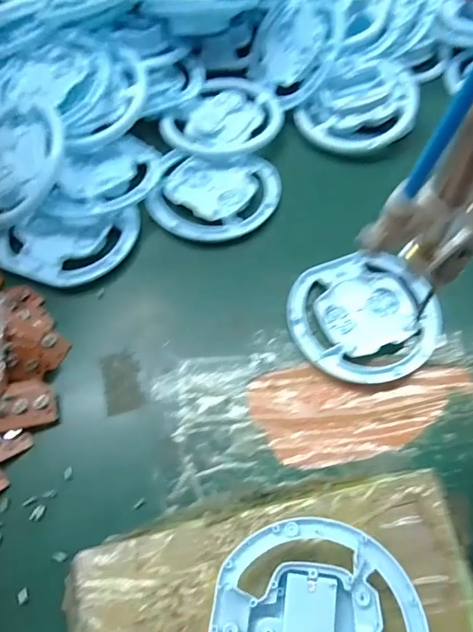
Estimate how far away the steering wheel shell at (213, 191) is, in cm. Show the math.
Endpoints: (145, 198), (280, 198)
Real size ~ 11.1 cm
Size in the image = 280 - 145 = 135 px
Focal length ~ 450 px
Depth = focal length * real size / size in the image = 450 * 11.1 / 135 = 37.0 cm
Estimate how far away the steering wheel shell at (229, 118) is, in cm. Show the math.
Endpoints: (159, 122), (283, 122)
Real size ~ 11.1 cm
Size in the image = 283 - 159 = 124 px
Depth = focal length * real size / size in the image = 450 * 11.1 / 124 = 40.3 cm
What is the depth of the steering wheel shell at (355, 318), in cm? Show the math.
Endpoints: (286, 318), (441, 318)
Real size ~ 11.3 cm
Size in the image = 441 - 286 = 155 px
Depth = focal length * real size / size in the image = 450 * 11.3 / 155 = 32.8 cm
